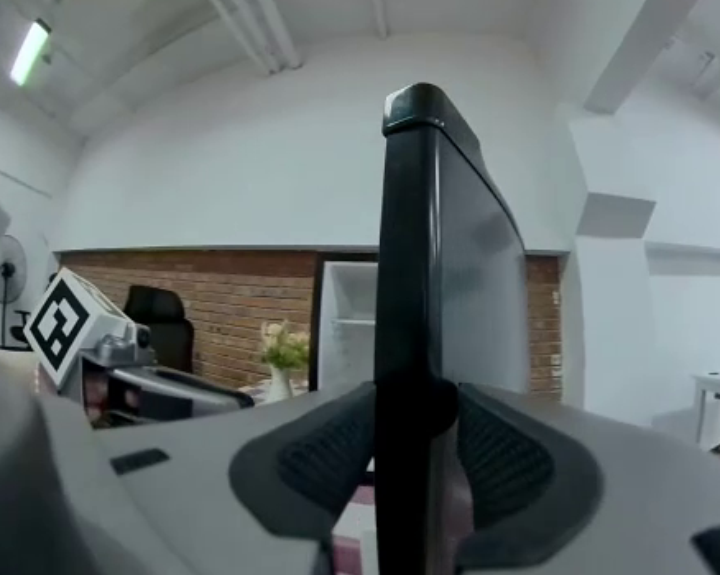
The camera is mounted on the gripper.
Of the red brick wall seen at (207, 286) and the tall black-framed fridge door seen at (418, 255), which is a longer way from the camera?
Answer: The red brick wall.
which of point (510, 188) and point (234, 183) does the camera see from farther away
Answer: Point (234, 183).
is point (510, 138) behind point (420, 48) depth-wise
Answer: Nope.
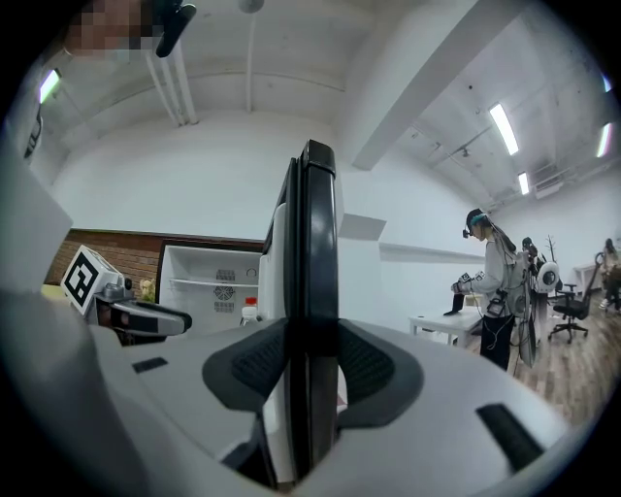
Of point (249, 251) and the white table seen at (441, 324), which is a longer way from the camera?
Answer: The white table seen at (441, 324).
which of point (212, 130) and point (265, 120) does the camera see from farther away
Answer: Point (265, 120).
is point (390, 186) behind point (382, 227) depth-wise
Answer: Yep.
